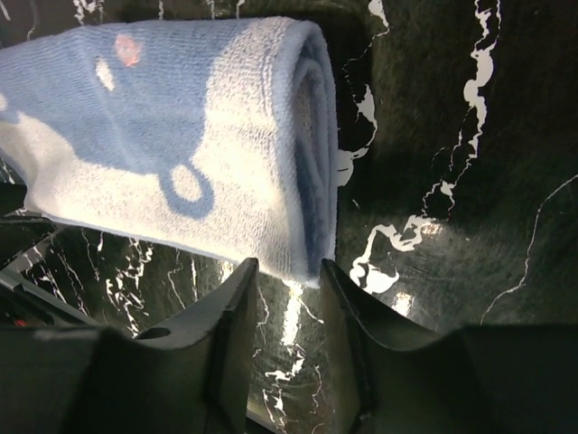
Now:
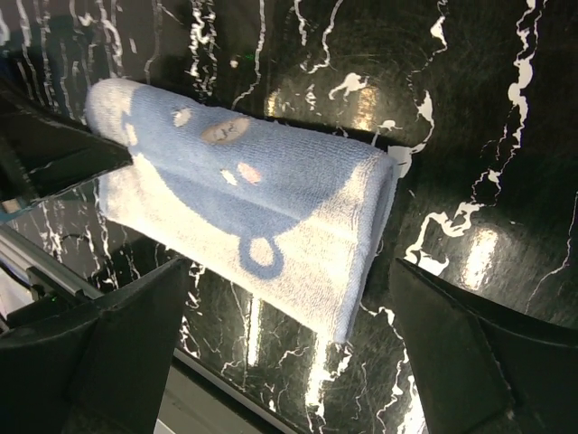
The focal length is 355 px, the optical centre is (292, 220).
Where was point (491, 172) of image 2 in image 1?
[444, 183]
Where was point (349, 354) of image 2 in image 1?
[301, 358]
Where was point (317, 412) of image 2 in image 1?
[276, 406]
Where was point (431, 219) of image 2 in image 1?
[378, 231]
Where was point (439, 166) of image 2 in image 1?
[385, 175]
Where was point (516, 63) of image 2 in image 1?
[473, 55]
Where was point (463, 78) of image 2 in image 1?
[410, 70]
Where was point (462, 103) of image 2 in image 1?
[410, 102]
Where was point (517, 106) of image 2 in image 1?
[474, 108]
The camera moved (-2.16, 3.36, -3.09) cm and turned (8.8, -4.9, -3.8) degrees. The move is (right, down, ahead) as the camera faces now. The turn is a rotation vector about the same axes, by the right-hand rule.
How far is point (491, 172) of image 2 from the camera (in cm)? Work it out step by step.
Match in image 1: (444, 183)
Lens distortion: small
With the camera's turn undone = (444, 183) rotated by (-8.8, 4.9, 3.8) degrees = (481, 249)
Shift in y = 249 - 172 = 77 px
Pixels from centre = 249 - 220 = 29 px
Depth = (focal length * move down - pixels from centre * move ahead) / shift = (355 * 3.36 - 29 * (-3.09)) / 77 = (1192.8 - (-89.61)) / 77 = 1282.41 / 77 = 16.7 cm
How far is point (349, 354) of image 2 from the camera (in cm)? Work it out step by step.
Match in image 1: (301, 358)
Lens distortion: small
With the camera's turn undone = (301, 358) rotated by (-8.8, 4.9, 3.8) degrees = (322, 428)
Shift in y = 428 - 354 = 74 px
Pixels from centre = 428 - 220 = 208 px
Depth = (focal length * move down - pixels from centre * move ahead) / shift = (355 * 3.36 - 208 * (-3.09)) / 74 = (1192.8 - (-642.72)) / 74 = 1835.52 / 74 = 24.8 cm
